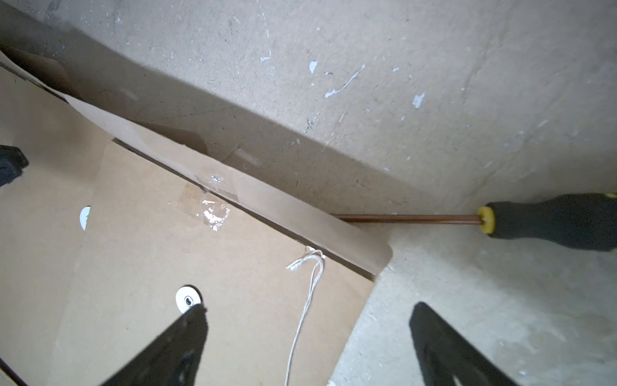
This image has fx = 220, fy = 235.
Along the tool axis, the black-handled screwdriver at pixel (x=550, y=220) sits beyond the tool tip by 25 mm.
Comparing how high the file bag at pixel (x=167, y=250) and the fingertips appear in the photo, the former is higher.
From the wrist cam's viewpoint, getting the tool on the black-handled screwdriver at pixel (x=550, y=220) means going up.
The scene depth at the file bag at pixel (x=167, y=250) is 184 mm.
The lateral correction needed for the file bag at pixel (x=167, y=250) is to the left.
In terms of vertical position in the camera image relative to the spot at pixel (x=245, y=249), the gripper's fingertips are further down.
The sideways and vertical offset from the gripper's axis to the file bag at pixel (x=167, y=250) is 120 mm to the left and 36 mm down.
